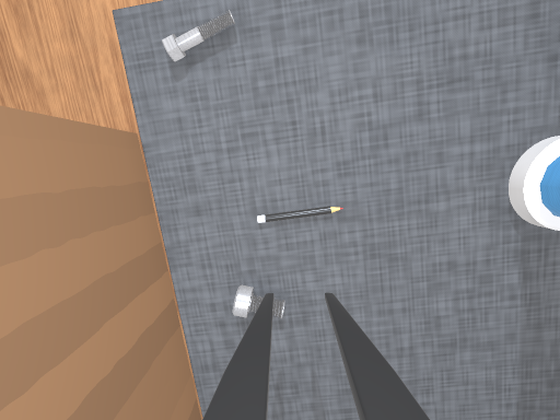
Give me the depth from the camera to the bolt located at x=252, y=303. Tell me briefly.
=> It's about 26.4 cm away.
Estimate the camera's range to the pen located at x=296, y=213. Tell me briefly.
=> 26.2 cm or so.
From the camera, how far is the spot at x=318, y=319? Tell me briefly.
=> Roughly 29.0 cm from the viewpoint.
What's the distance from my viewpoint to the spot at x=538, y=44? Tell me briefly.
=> About 23.3 cm from the camera.
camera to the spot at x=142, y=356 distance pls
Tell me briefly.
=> Roughly 75.9 cm from the viewpoint.
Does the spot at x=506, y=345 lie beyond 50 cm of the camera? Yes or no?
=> no
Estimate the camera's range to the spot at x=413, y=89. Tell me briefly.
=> Its depth is about 24.5 cm.
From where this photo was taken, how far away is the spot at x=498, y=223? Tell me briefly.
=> 26.2 cm, roughly.
